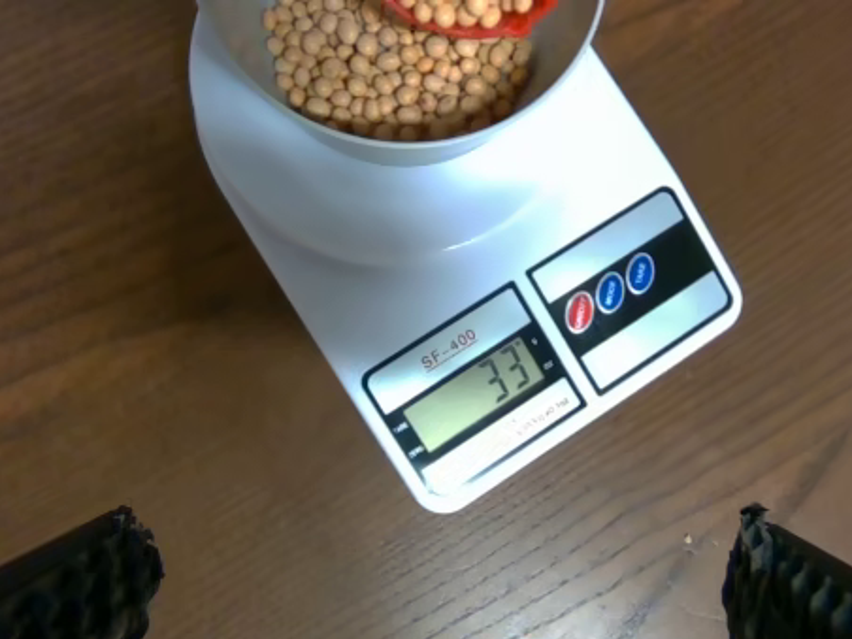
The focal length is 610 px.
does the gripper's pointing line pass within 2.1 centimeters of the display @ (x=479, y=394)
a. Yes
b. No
b.
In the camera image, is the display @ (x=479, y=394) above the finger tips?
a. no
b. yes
b.
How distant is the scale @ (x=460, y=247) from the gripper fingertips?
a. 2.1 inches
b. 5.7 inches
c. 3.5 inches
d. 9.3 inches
b.
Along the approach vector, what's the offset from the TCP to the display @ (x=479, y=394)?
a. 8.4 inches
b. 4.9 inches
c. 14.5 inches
b.
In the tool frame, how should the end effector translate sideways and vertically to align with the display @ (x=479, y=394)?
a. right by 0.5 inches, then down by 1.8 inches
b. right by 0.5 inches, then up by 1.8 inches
a.
